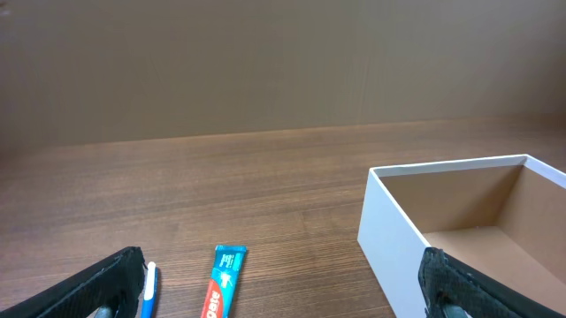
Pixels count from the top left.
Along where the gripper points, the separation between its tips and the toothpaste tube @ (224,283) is 12 centimetres.
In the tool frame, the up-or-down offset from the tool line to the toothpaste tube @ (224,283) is 16 centimetres down.
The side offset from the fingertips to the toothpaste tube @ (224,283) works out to 6 centimetres to the left.
